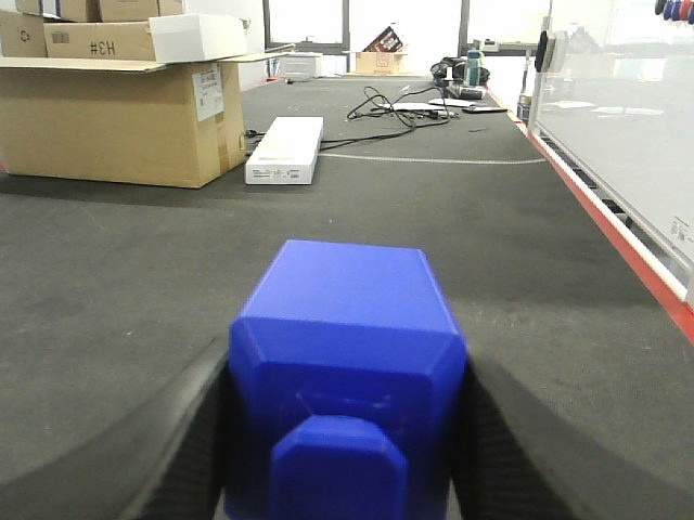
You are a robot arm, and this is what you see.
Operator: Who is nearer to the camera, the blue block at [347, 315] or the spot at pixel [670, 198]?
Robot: blue block at [347, 315]
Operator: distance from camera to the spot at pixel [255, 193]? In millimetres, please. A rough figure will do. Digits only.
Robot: 1086
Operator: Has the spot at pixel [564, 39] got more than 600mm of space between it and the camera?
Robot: yes
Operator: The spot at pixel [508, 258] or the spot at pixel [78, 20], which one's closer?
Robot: spot at pixel [508, 258]
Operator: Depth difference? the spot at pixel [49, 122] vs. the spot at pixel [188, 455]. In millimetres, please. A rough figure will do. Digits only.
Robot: 1030
